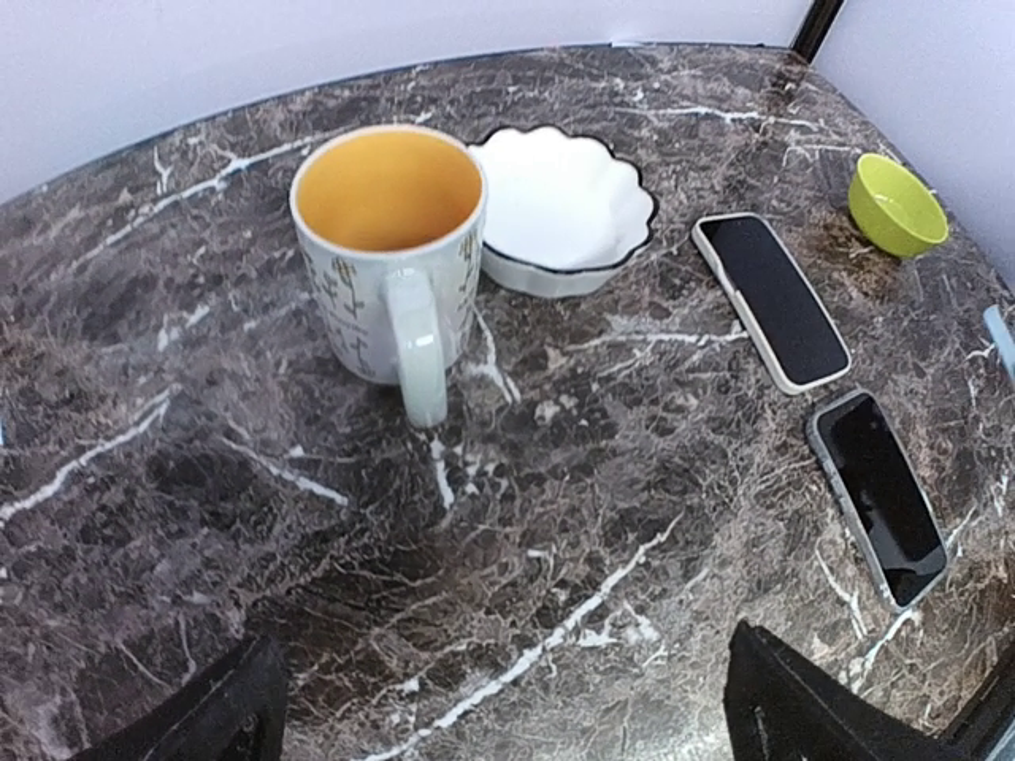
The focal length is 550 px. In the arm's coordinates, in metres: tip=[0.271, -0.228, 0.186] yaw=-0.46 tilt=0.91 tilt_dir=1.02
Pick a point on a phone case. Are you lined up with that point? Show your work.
Phone case: pixel (847, 508)
Where the gripper would land if lowered straight down: (463, 658)
Offset right in the image: about 0.243 m
Offset up in the image: about 0.069 m
Image right, in the arm's axes = (cos(yaw), sin(yaw)) = (cos(-0.46), sin(-0.46)) = (0.896, -0.444)
Image up, in the arm's axes = (-sin(yaw), cos(yaw)) = (0.444, 0.896)
Move = offset right * image right + offset up * image up = 0.243 * (0.896, -0.444) + 0.069 * (0.444, 0.896) = (0.248, -0.046) m
New position = tip + move = (0.271, -0.228) + (0.248, -0.046) = (0.519, -0.274) m
Length of the move = sqrt(0.248^2 + (-0.046)^2) = 0.252 m
Lined up (within 0.02 m)? 0.252 >= 0.02, so no
